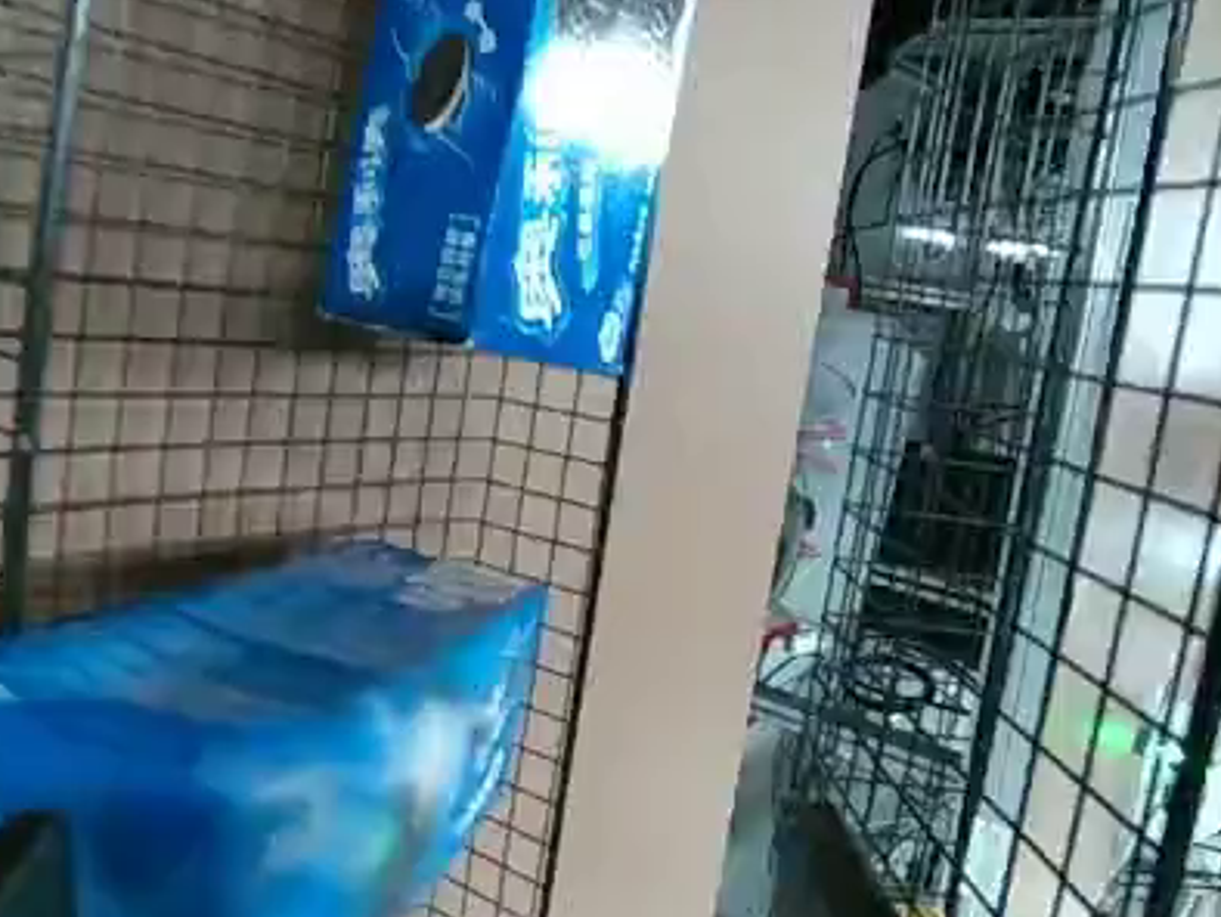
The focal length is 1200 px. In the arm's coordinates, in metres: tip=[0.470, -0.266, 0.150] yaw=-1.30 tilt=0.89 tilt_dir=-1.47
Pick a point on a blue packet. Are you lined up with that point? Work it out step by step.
Blue packet: at (218, 760)
Going straight down, the gripper lands at: (239, 714)
Error right in the image ≈ -0.009 m
Error up in the image ≈ 0.000 m
Image right, in the arm's axes = (cos(yaw), sin(yaw)) = (cos(-1.30), sin(-1.30)) = (0.267, -0.964)
Image up, in the arm's axes = (-sin(yaw), cos(yaw)) = (0.964, 0.267)
Move = error right × image right + error up × image up = -0.009 × (0.267, -0.964) + 0.000 × (0.964, 0.267) = (-0.002, 0.009) m
Goal = tip + move = (0.470, -0.266) + (-0.002, 0.009) = (0.468, -0.257) m
Distance to move = √((-0.002)² + 0.009²) = 0.009 m
Lined up (within 0.02 m)? 0.009 < 0.02, so yes
